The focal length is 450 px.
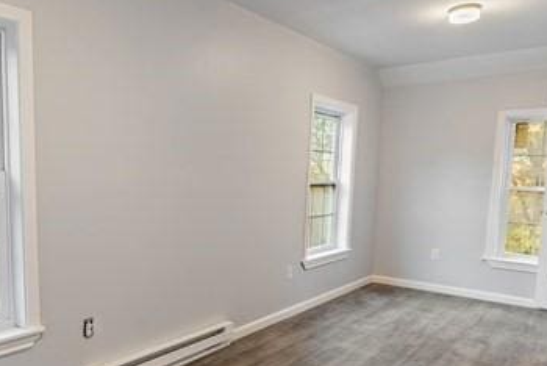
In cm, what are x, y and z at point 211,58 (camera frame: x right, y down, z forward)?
(-44, -84, 308)

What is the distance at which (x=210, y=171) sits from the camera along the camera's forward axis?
3.12 meters

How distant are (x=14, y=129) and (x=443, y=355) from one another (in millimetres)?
3204

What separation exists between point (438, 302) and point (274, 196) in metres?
2.27

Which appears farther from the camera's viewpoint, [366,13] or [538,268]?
[538,268]

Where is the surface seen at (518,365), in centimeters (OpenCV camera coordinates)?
(164, 127, 335)

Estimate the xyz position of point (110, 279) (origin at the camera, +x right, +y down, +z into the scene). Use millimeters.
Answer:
(-927, 544, 2376)

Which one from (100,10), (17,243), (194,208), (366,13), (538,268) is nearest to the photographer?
(17,243)

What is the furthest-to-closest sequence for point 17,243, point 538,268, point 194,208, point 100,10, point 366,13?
point 538,268, point 366,13, point 194,208, point 100,10, point 17,243

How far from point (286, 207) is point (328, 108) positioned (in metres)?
1.21

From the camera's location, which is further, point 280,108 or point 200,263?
point 280,108

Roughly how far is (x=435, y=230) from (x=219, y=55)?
11.1 feet

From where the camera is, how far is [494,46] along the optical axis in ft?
15.2

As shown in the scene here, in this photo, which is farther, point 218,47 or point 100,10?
point 218,47

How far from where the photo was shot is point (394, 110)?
5565mm

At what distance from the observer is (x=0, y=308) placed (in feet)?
6.40

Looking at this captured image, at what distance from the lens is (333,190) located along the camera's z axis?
4.96m

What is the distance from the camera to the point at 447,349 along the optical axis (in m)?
3.56

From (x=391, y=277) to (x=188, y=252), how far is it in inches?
131

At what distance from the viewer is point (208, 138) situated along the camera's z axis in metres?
3.09

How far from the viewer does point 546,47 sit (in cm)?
469

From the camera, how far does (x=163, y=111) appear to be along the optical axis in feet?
8.91

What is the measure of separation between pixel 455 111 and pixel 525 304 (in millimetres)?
2068
